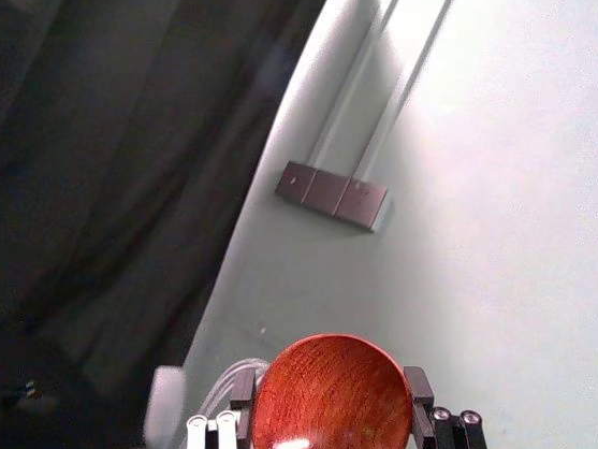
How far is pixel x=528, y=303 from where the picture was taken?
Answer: 68.2 cm or so.
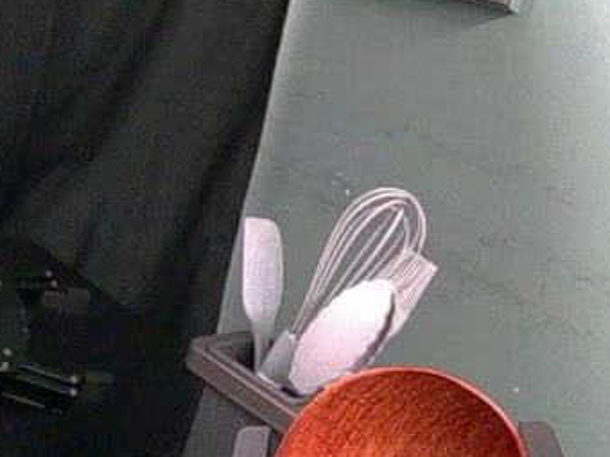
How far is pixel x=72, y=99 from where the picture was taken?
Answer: 88.4 cm or so.
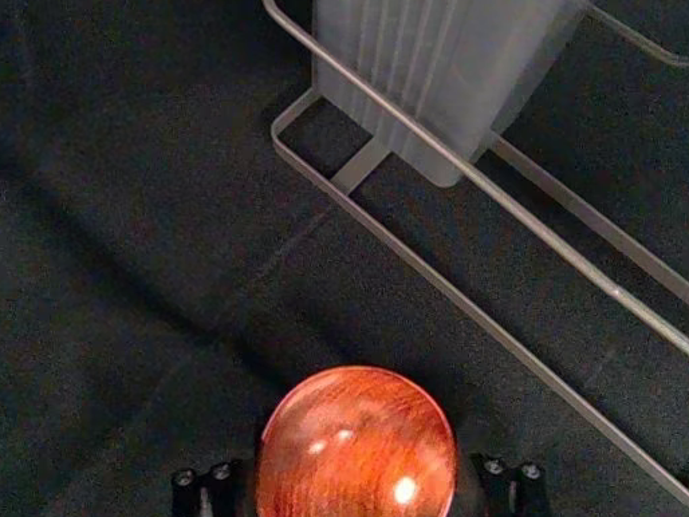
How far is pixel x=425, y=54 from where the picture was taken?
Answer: 12.8 cm or so.
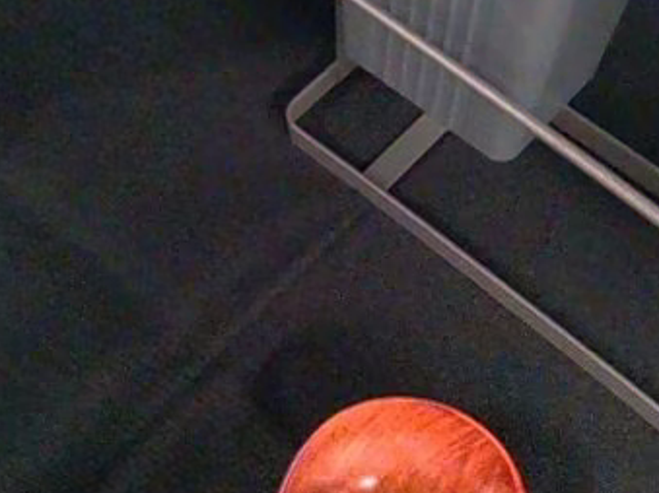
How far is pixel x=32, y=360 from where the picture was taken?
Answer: 22.8 cm or so.
